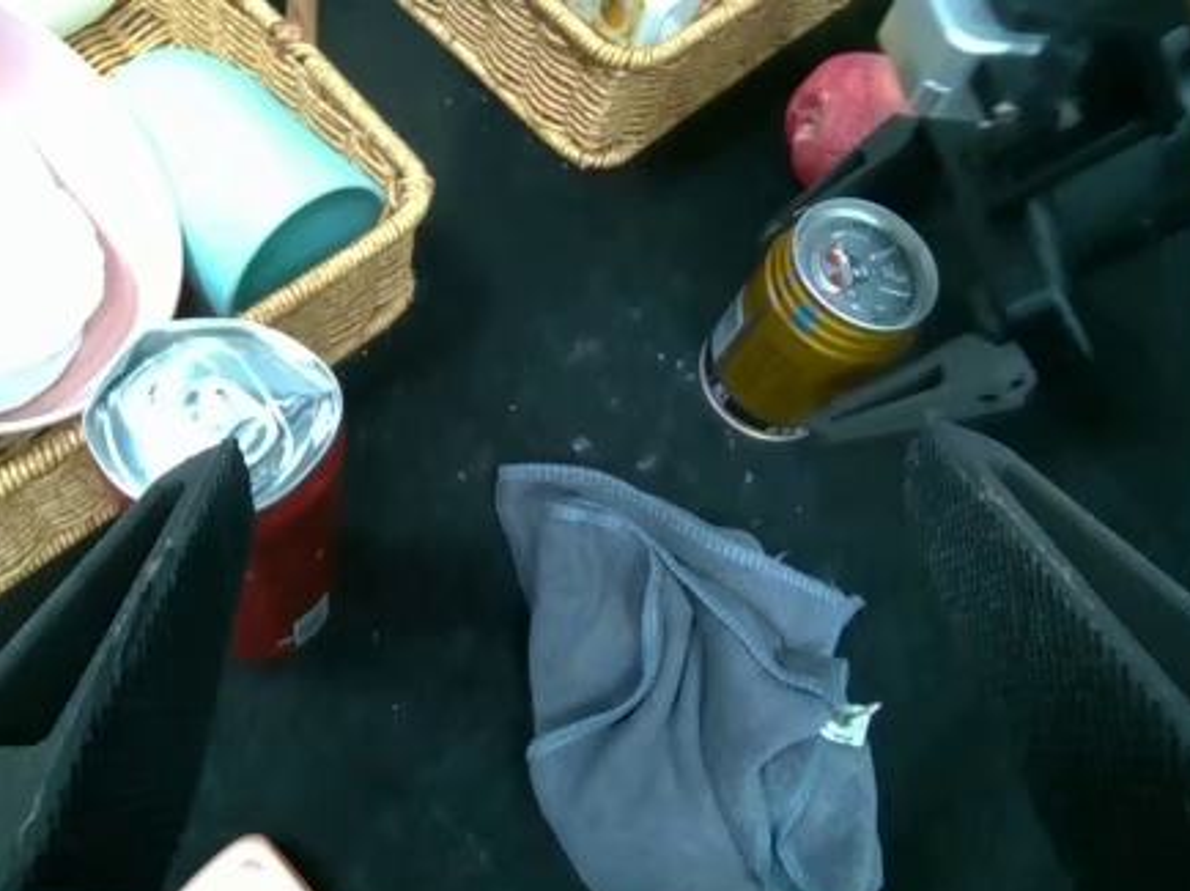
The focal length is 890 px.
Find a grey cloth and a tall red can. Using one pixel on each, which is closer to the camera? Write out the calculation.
Grey cloth: pixel (703, 779), depth ≈ 30.4 cm
Tall red can: pixel (215, 379), depth ≈ 20.7 cm
Depths: 20.7 < 30.4
Closer to the camera: tall red can
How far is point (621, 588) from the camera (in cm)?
33.2
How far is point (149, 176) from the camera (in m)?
0.311
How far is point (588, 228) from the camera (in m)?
0.427
